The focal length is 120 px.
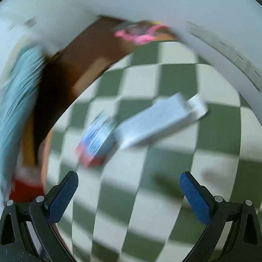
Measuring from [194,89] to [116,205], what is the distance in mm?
244

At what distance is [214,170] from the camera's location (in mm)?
144

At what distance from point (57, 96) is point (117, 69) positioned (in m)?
1.268

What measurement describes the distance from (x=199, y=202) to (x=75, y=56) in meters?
1.818

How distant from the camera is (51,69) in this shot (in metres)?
1.663

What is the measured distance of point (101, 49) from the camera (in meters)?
1.086

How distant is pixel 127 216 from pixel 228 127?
22.0 cm

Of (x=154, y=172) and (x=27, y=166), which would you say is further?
(x=27, y=166)

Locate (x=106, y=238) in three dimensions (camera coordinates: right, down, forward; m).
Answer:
(-0.050, 0.226, 0.185)

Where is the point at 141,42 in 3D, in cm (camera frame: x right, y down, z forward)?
(6.6, -53.0, 60.5)

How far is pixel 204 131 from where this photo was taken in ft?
0.535

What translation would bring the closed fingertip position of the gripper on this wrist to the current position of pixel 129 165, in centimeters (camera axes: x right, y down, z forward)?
(-0.1, 1.5, 7.6)

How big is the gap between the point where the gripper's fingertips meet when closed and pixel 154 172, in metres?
0.070

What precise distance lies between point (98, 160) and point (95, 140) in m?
0.038

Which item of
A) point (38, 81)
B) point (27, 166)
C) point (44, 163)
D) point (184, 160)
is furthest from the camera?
point (38, 81)

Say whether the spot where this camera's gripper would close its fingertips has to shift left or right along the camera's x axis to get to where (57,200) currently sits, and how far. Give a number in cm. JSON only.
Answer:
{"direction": "left", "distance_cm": 5.0}

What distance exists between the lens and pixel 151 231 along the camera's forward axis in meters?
0.157

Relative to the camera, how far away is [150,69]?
0.228 metres

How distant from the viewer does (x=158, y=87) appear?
212 mm

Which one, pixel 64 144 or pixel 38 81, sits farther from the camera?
pixel 38 81

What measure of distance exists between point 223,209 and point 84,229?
0.982 feet

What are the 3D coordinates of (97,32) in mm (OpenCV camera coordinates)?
(-471, -1417, 1310)

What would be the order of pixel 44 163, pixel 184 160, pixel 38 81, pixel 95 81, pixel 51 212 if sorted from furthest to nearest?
pixel 38 81
pixel 44 163
pixel 95 81
pixel 184 160
pixel 51 212

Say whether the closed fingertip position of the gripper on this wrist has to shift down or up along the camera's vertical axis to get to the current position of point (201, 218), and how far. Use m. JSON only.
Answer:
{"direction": "down", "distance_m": 0.017}

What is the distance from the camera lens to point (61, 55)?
5.331 feet

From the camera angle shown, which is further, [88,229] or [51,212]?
[88,229]

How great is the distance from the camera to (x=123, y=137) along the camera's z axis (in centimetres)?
18.1
